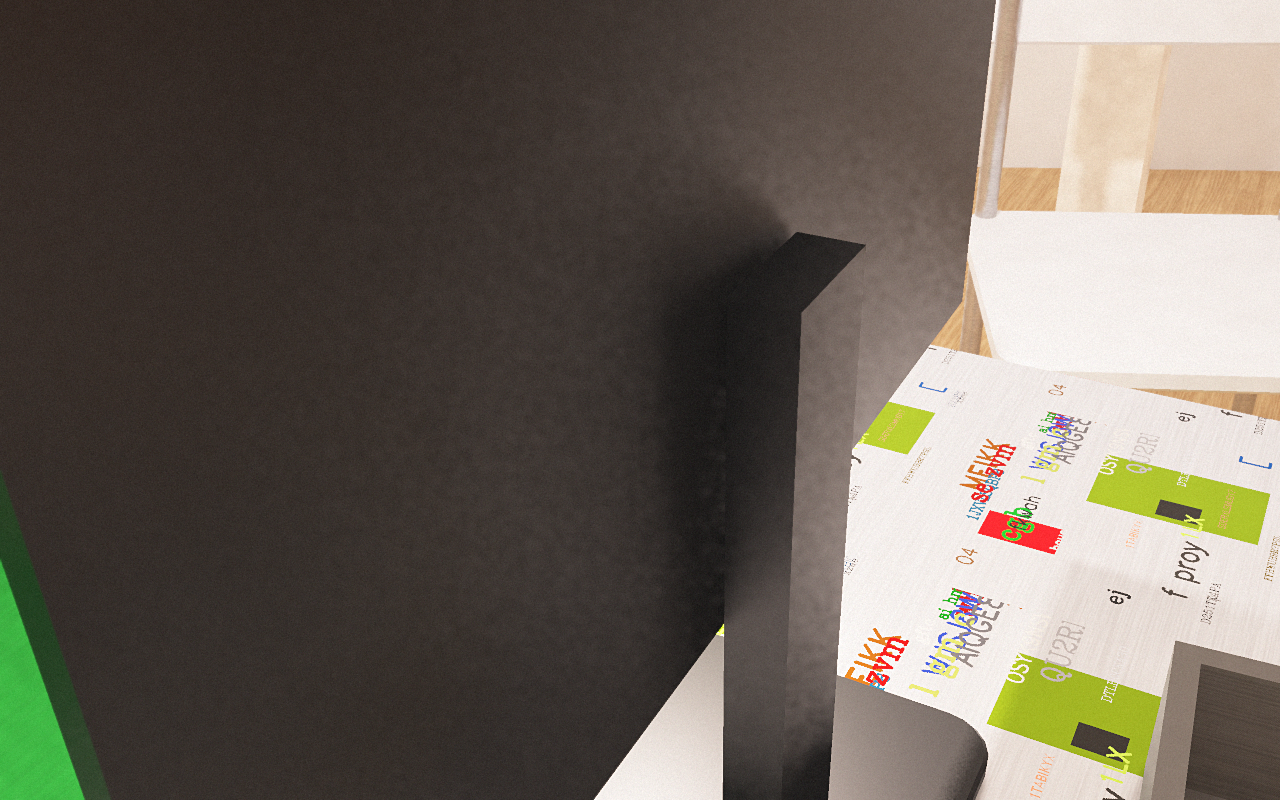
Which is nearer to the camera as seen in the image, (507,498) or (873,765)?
(507,498)

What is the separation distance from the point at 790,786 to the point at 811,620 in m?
0.075

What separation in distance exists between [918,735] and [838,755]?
0.133ft

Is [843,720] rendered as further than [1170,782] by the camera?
Yes

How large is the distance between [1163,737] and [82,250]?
0.464 m

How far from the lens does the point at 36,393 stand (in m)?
0.190

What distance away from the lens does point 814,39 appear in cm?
42.5

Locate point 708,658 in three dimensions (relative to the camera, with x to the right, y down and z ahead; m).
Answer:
(0.035, 0.130, 0.659)

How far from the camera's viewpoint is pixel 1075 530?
0.759 meters

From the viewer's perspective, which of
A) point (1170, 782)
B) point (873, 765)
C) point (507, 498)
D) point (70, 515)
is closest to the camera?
point (70, 515)

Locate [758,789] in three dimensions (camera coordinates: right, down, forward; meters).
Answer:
(0.046, 0.151, 0.508)

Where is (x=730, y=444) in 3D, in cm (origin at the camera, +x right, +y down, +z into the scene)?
(3.0, 1.5, 43.3)

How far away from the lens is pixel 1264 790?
57.2cm

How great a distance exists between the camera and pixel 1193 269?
1.553 m

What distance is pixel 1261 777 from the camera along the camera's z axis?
0.569 metres

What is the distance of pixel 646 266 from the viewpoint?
35.5 centimetres

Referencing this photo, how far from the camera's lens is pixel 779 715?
48.3 cm

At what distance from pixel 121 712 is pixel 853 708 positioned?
0.459 meters

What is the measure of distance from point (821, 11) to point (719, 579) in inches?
7.73

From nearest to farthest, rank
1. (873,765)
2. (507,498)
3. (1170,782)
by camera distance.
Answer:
(507,498) → (1170,782) → (873,765)

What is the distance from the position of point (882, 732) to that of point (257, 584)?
0.431 m

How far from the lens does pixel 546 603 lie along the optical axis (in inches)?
13.75

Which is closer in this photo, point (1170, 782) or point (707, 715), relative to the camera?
point (1170, 782)
